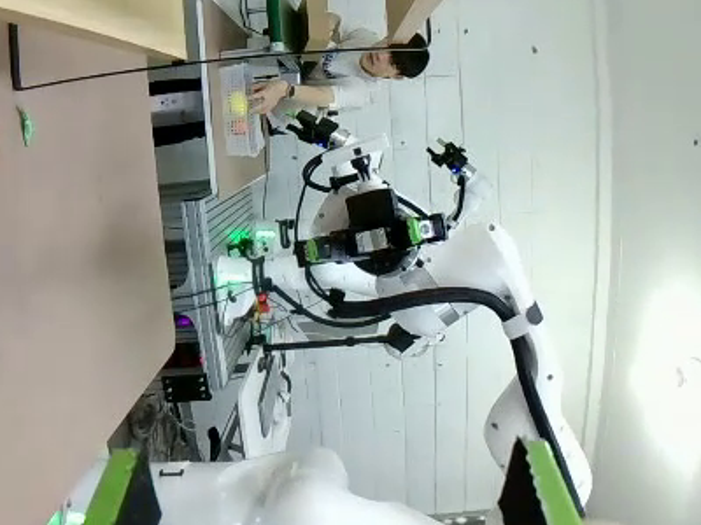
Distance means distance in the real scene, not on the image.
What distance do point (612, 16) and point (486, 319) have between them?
199.2 centimetres

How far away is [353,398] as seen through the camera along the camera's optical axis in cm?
407.9

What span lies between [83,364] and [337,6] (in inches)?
124.99

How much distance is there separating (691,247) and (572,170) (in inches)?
45.41

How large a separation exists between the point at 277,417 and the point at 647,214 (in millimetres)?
2139

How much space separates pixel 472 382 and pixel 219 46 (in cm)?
287.4

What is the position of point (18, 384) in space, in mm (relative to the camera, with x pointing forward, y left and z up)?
(479, 280, -102)

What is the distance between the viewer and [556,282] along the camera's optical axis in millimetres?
3825

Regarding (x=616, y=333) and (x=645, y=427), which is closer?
(x=645, y=427)

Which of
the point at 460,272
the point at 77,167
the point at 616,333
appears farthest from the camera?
the point at 616,333

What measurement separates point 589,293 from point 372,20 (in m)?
2.119

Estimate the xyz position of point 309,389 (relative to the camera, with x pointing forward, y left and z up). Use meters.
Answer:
(4.058, 0.263, -0.824)

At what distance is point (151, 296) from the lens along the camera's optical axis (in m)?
0.863

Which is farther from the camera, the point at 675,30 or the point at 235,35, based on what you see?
the point at 675,30

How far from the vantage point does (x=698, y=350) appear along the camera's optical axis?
2587 millimetres

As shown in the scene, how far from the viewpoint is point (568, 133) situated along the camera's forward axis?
141.87 inches

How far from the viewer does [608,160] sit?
355.3 cm

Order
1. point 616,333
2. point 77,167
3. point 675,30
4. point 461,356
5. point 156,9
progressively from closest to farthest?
point 156,9, point 77,167, point 675,30, point 616,333, point 461,356

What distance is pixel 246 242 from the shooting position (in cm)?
230.0

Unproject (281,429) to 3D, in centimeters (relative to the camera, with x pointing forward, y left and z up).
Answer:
(269.9, 29.9, -73.2)

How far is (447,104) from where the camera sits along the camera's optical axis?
3.583m

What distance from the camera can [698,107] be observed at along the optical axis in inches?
96.25
